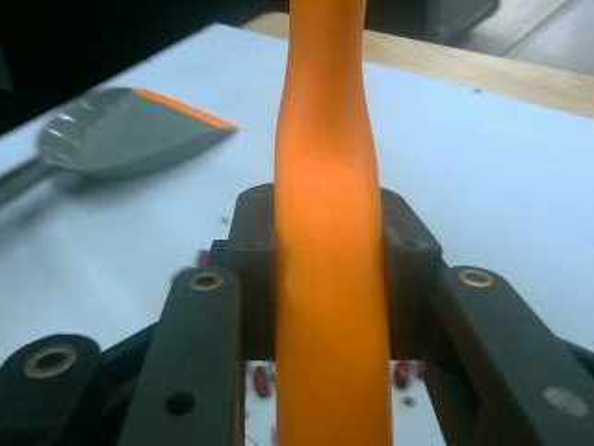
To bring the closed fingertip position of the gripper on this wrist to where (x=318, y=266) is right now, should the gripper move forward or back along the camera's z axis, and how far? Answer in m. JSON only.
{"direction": "back", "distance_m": 0.037}

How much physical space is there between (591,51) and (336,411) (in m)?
2.035

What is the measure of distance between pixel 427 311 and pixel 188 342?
4.6 cm

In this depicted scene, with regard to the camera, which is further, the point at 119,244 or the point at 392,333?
the point at 119,244

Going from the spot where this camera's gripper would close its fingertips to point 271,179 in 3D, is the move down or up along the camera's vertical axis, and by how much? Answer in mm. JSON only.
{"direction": "up", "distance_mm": 42}

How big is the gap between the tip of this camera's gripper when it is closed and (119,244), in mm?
245

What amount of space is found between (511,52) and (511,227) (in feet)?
5.709

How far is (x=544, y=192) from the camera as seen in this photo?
28.1 centimetres

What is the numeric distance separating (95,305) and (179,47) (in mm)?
407

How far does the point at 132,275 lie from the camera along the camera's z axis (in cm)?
28.7

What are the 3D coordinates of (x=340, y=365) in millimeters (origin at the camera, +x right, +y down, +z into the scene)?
(8, 26, 73)

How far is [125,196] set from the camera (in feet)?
1.147

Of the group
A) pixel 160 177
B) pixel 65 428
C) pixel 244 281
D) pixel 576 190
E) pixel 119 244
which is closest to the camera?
pixel 65 428

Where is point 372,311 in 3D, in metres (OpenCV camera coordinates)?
(0.014, 0.017, 0.076)

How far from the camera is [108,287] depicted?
0.283m

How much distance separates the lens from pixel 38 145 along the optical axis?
0.363 meters

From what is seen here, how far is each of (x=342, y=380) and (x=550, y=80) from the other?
434 mm

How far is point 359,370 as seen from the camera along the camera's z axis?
0.073 metres

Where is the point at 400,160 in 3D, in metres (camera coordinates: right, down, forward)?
(0.082, -0.050, 0.325)

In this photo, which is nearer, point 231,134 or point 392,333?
point 392,333

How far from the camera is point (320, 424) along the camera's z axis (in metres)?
0.072

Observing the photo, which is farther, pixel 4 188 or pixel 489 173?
pixel 4 188

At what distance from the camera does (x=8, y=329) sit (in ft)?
0.887

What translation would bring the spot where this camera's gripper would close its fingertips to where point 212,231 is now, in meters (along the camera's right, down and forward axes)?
(-0.070, 0.000, 0.191)

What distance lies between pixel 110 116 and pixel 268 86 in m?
0.179

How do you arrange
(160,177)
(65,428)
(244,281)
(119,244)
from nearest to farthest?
1. (65,428)
2. (244,281)
3. (119,244)
4. (160,177)

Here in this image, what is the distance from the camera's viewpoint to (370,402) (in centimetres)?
7.3
